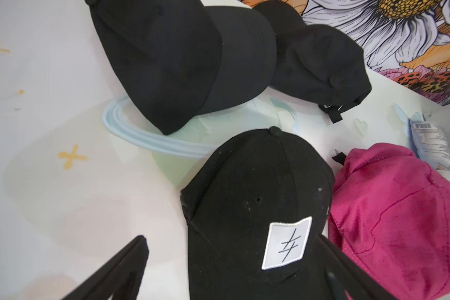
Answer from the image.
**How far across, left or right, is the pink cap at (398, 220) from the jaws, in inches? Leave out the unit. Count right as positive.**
8.7

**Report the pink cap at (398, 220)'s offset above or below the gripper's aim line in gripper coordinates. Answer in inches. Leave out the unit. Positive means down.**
3.8

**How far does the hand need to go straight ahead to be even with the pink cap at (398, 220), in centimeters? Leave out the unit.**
10.1

